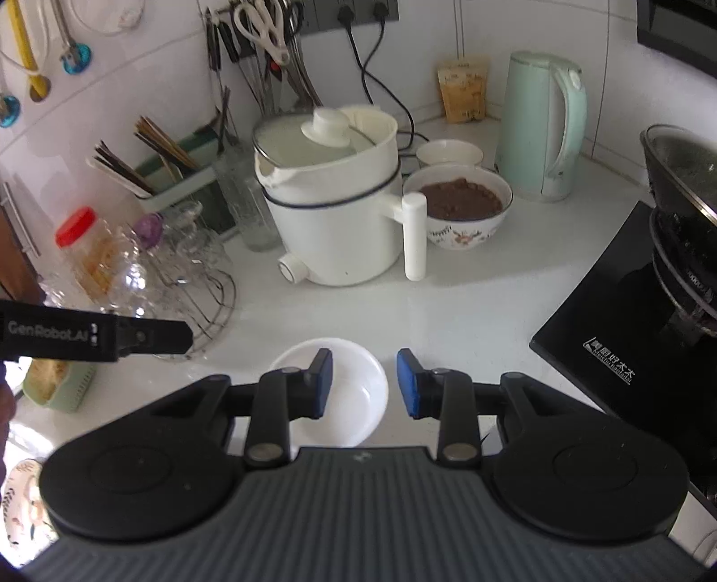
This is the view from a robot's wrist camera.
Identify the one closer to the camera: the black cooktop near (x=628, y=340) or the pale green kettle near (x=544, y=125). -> the black cooktop
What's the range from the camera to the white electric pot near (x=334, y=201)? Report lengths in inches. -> about 13.1 in
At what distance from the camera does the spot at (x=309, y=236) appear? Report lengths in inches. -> about 14.4 in
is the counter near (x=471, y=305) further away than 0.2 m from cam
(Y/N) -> Y
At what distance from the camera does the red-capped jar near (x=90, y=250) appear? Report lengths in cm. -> about 40.1 cm
